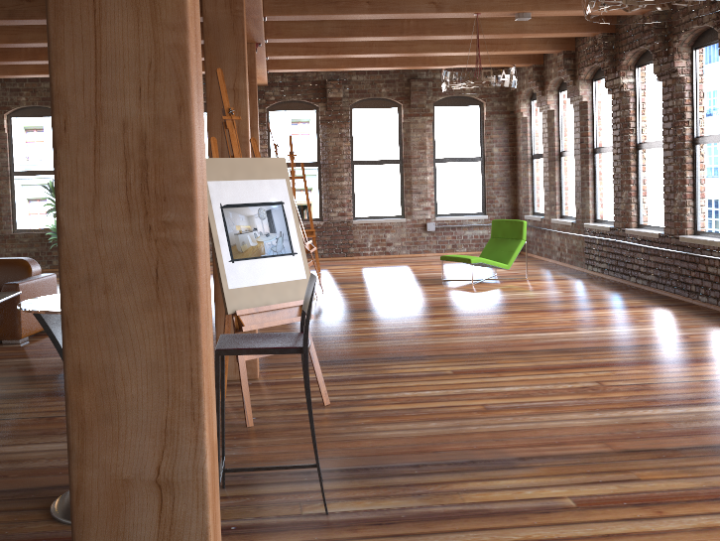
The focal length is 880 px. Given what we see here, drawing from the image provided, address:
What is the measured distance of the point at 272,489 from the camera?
4083mm

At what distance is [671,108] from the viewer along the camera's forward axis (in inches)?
373

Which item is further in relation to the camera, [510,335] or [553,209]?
[553,209]

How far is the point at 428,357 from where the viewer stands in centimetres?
690

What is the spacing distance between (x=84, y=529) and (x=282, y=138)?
13.9 m

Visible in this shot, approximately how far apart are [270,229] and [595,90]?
8.03 metres

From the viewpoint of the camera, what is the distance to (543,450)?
4535 millimetres

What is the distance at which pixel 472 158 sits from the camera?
15.8 metres

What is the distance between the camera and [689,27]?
29.1ft

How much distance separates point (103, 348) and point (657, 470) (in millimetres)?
3124

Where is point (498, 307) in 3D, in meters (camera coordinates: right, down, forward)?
(1.47, 0.39, 9.40)

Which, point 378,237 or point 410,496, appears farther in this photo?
point 378,237

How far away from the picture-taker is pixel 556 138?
1372cm

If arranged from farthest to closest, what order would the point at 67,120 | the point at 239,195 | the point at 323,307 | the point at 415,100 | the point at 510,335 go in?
1. the point at 415,100
2. the point at 323,307
3. the point at 510,335
4. the point at 239,195
5. the point at 67,120

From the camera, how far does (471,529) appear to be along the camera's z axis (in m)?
3.56

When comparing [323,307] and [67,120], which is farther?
[323,307]

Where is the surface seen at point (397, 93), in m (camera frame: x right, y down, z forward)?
(0.66, -3.12, 15.38)

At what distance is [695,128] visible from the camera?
934 centimetres

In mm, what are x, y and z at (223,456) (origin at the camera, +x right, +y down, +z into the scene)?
(-628, 851, 4092)

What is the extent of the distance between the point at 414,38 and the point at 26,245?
8120 millimetres

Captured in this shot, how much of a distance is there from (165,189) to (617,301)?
838cm

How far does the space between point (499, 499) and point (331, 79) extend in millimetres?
12220

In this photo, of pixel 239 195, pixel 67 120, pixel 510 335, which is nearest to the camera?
pixel 67 120
